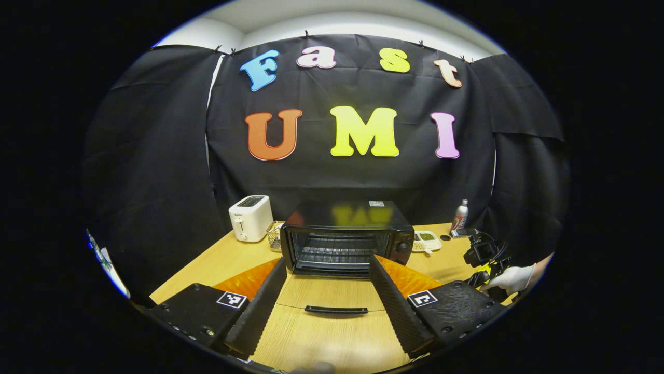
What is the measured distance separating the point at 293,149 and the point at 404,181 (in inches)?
21.92

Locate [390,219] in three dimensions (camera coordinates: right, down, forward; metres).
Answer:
(0.151, 0.080, 0.388)

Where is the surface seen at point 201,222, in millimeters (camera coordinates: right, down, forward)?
(-690, 189, 675)

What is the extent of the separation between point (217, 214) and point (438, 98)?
1.439 m

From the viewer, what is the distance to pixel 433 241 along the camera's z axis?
0.497m

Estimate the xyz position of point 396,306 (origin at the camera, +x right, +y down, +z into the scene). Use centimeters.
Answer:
(3.9, 7.6, 6.9)

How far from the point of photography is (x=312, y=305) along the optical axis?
30.4 cm

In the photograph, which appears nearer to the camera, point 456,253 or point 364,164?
point 456,253

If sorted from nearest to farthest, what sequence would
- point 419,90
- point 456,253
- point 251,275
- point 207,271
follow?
1. point 251,275
2. point 207,271
3. point 456,253
4. point 419,90

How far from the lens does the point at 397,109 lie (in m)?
0.685

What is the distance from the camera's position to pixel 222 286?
0.076m

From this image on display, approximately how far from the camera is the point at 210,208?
73.7 centimetres

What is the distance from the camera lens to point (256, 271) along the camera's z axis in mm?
106

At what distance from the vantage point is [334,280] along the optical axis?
39.2 centimetres

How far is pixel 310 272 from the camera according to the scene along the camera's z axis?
39.7 centimetres

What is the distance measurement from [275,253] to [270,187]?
393 millimetres

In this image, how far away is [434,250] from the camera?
0.458m

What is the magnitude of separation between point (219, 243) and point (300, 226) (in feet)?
1.408

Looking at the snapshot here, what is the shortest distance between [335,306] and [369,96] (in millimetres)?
942

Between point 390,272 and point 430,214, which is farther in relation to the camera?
point 430,214

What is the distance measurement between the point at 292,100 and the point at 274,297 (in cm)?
86.1

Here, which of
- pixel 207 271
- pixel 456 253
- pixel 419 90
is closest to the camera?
pixel 207 271

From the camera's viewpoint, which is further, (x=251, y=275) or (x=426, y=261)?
(x=426, y=261)
